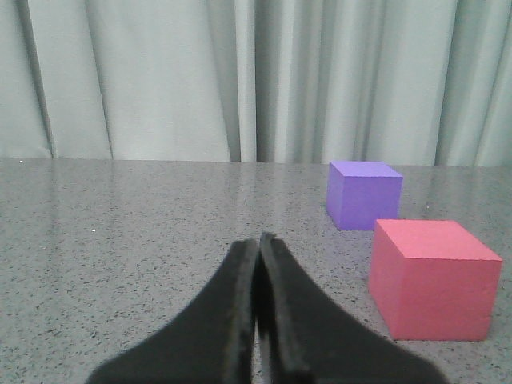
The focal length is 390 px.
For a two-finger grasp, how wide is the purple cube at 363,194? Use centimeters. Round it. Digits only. 8
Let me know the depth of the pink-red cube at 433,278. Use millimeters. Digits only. 240
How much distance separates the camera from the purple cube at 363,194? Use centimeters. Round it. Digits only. 40
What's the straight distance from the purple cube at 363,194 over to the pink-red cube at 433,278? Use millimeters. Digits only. 166
